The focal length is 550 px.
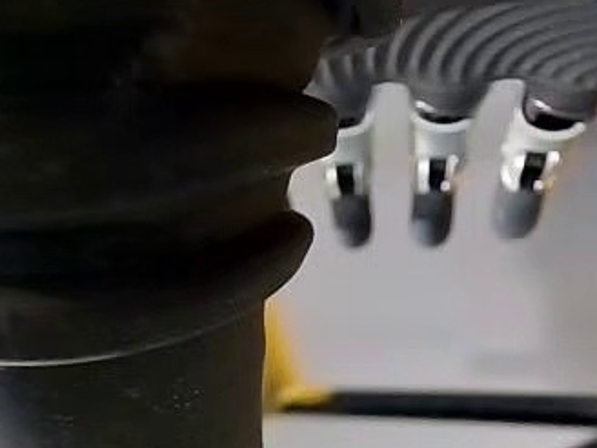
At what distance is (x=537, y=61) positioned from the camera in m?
0.099

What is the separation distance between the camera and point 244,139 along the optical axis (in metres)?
0.058

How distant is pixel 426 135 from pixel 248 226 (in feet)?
0.382

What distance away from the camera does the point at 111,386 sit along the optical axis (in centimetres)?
5.9

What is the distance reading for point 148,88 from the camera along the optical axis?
52mm

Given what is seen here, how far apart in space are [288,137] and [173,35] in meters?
0.017

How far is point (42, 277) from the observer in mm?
54

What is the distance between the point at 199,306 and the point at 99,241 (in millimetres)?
11

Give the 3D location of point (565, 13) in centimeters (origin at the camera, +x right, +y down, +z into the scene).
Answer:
(4.1, -3.2, 8.7)

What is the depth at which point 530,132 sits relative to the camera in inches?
6.13

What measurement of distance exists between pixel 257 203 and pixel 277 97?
0.038 feet

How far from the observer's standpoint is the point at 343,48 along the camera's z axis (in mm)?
80

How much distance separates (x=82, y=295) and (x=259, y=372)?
27mm

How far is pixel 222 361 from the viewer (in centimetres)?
6.3

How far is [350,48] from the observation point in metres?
0.082

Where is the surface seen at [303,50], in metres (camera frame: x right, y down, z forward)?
(0.001, -0.019, 0.065)

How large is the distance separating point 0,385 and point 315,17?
5.0 centimetres

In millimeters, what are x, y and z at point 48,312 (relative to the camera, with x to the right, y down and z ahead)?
(-22, 8, 52)
